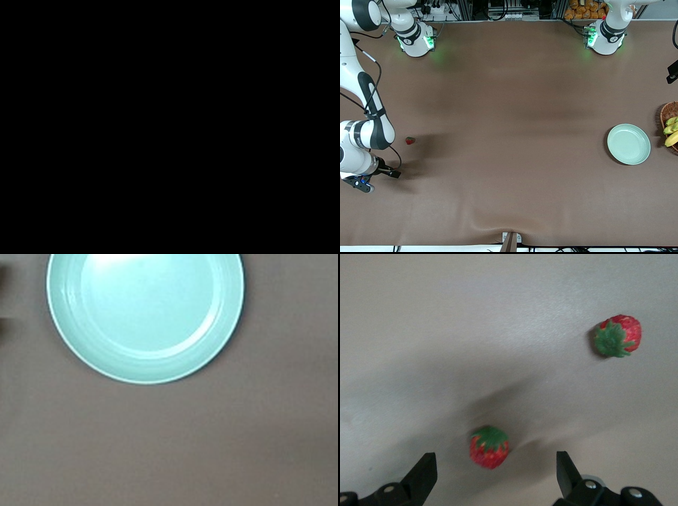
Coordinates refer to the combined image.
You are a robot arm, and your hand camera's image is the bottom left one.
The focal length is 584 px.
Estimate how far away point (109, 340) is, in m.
0.610
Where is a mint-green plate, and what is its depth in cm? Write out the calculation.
Position in the image: (146, 285)
Opposite edges: (47, 285), (244, 285)
Span in pixels = 244 − 47 = 197 px
Real span ≈ 19.8 cm
Depth = focal length × real span ÷ span in pixels = 584 × 19.8 ÷ 197 = 58.7 cm
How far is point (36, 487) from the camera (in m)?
0.650
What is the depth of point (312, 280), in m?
0.603
